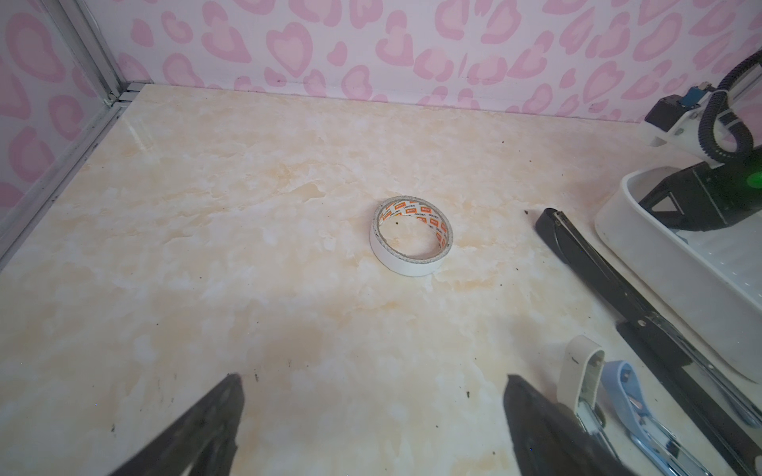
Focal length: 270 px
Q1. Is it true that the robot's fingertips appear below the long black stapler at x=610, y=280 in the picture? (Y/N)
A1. Y

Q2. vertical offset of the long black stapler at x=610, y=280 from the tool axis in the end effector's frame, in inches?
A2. 3.1 down

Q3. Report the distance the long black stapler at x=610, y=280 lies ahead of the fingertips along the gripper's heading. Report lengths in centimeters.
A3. 17.2

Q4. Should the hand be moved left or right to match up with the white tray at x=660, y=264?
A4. right

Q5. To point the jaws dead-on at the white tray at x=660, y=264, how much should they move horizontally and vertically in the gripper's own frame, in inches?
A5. 12.8 to the right, then 2.8 down

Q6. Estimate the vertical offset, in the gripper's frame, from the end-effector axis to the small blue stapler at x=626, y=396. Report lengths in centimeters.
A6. 11.0 down

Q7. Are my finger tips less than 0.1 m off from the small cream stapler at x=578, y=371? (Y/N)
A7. N

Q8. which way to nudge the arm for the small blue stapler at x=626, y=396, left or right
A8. right

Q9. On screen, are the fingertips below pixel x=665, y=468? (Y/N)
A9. N

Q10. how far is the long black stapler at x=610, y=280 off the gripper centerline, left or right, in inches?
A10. 10.3 to the right

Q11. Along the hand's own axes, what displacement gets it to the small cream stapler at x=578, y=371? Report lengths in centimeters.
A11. 15.7 to the right, then 8.6 down, then 7.3 forward

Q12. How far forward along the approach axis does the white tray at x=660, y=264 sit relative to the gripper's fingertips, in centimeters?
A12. 18.8

